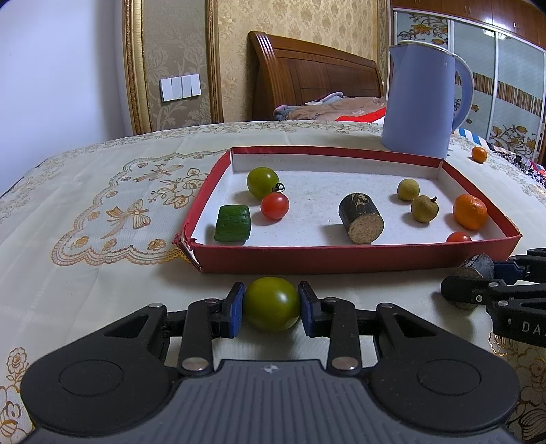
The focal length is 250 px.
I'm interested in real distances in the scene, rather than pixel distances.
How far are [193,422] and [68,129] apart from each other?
38.30 inches

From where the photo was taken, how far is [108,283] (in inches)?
6.92

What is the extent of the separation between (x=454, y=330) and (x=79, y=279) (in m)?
0.304

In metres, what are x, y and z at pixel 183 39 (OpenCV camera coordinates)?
(-0.332, -0.718, 0.741)

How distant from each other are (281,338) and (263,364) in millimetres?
87

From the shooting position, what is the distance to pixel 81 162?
44.5cm

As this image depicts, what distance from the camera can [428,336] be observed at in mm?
64

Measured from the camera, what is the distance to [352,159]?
0.325 m

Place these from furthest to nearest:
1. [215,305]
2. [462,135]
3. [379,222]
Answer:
1. [462,135]
2. [379,222]
3. [215,305]

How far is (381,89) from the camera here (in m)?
2.199

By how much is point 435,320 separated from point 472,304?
36mm

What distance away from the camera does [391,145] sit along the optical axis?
449 mm

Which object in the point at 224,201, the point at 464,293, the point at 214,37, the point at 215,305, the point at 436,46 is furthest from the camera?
the point at 214,37

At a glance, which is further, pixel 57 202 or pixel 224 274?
pixel 57 202

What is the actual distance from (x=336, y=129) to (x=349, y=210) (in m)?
0.412

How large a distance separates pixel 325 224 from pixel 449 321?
0.467 feet

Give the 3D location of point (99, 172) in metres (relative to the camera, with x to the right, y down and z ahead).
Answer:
(-0.309, -0.099, 0.378)

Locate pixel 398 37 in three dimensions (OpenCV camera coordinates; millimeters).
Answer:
(1775, -2640, 2474)

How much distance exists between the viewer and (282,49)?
43.76 inches

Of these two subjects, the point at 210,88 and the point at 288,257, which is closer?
the point at 288,257

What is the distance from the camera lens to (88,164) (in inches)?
16.61

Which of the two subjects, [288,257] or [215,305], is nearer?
[215,305]

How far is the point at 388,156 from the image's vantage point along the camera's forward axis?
0.321 meters
